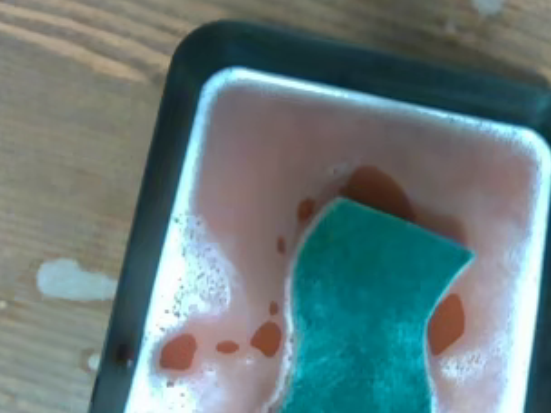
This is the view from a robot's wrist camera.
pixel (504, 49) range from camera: 297 millimetres.
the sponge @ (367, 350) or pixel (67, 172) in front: The sponge @ (367, 350).
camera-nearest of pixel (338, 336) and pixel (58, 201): Pixel (338, 336).
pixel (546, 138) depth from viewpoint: 268 millimetres.
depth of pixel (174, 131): 276 millimetres.
